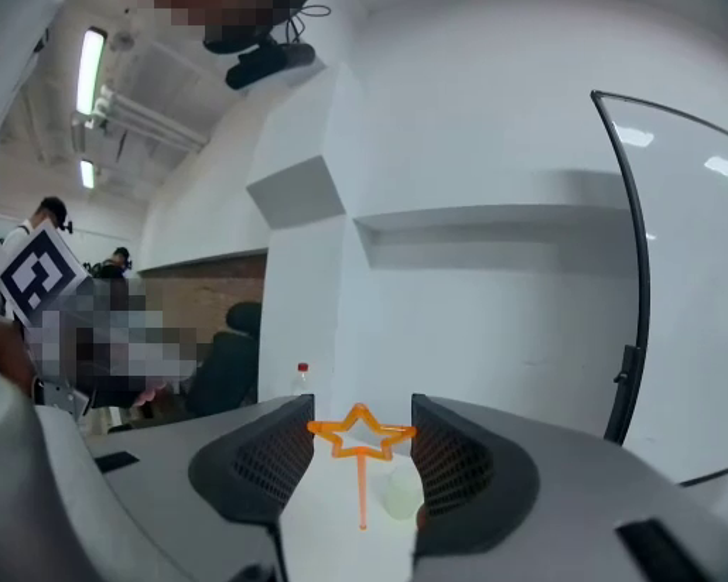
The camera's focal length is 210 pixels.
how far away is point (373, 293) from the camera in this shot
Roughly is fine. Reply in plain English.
The distance from the camera to point (373, 293) is 84 centimetres.
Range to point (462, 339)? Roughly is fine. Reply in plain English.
The distance between the lens and point (462, 339) is 68 centimetres.
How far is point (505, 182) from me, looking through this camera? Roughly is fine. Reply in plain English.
The camera is separated from point (505, 182) by 52 centimetres.
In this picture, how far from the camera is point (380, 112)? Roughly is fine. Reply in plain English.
The image puts point (380, 112) at a depth of 74 centimetres.
